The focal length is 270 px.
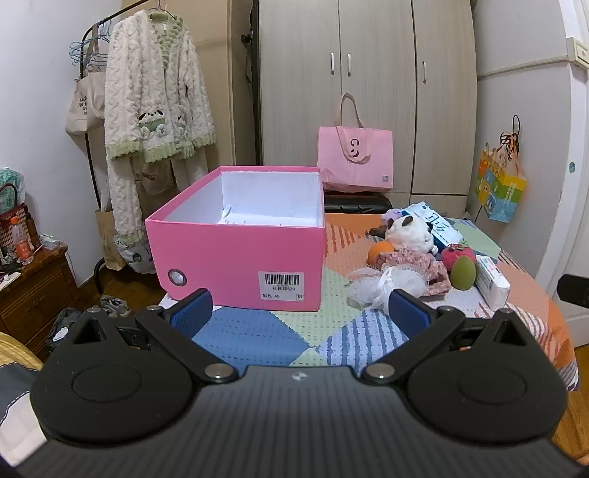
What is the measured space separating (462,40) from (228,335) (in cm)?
149.5

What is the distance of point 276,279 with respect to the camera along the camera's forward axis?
293mm

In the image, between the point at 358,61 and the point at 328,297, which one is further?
the point at 358,61

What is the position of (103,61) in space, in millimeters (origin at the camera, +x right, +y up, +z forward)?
(-967, 822, 915)

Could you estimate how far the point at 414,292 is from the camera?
0.934 feet

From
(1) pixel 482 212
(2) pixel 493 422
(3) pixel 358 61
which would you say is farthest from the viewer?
(1) pixel 482 212

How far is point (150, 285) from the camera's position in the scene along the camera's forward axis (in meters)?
1.398

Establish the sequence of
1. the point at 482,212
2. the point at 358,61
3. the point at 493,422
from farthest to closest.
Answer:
the point at 482,212 > the point at 358,61 > the point at 493,422

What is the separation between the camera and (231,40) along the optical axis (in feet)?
3.613

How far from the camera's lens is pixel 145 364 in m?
0.056

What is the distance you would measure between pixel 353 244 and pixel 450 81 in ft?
3.618

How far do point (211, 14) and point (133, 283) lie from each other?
61.11 inches

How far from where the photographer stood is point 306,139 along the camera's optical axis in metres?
1.172

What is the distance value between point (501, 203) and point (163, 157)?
1.288 meters

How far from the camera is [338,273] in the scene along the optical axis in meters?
0.390

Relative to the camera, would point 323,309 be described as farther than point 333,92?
No

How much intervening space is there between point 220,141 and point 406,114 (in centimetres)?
90.4

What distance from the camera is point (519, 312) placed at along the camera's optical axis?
0.270 m

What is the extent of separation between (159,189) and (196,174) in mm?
270

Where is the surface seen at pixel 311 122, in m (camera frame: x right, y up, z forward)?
(0.063, 0.453, 1.141)

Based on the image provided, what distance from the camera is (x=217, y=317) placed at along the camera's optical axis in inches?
11.79

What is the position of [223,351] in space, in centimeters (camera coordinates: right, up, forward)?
(-7.6, -12.8, 25.4)

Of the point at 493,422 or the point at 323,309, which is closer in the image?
the point at 493,422
